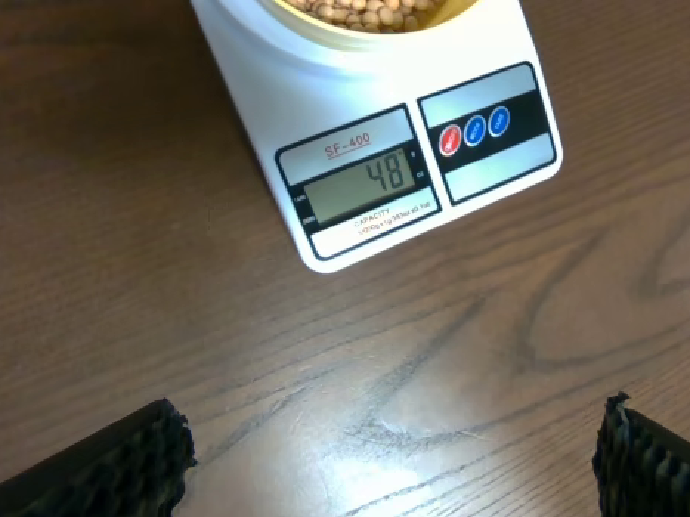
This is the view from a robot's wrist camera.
(1) Up-down offset from the TCP line to the white scale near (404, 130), per the wrist camera?
Solution: Up by 29 mm.
(2) To get my fingers lined up with the white scale, which way and how far do I move sideways?
Solution: Right by 4 mm.
(3) How far must I push the gripper forward so the fingertips line up with the white scale?
Solution: 165 mm.
(4) What movement along the gripper's own three axes takes its tips to the display?
Solution: Left by 10 mm, up by 8 mm and forward by 154 mm.
